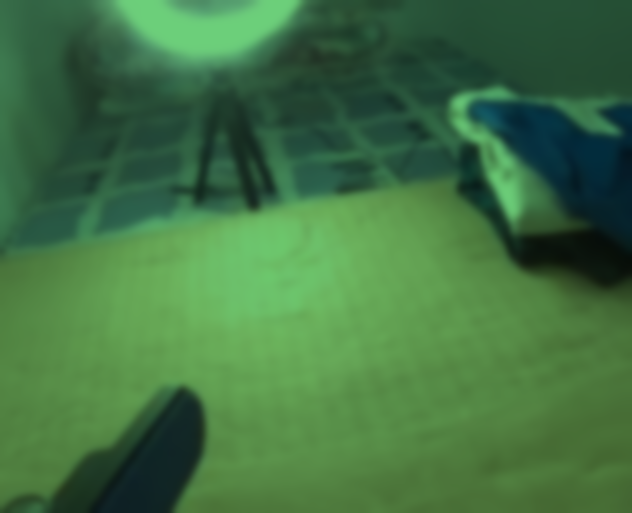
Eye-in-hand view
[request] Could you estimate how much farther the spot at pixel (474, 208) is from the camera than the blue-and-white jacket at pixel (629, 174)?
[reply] 16.6 cm
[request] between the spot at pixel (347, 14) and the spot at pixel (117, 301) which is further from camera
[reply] The spot at pixel (347, 14)
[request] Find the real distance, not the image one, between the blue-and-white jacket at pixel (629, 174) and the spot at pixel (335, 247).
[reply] 34.7 cm
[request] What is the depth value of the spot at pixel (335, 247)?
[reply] 68.2 cm
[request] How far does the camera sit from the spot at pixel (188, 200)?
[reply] 86.7 cm
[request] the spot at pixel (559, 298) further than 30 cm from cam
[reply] Yes
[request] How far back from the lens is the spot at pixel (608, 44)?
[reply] 188.4 cm
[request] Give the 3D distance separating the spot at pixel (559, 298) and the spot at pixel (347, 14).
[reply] 93.4 cm
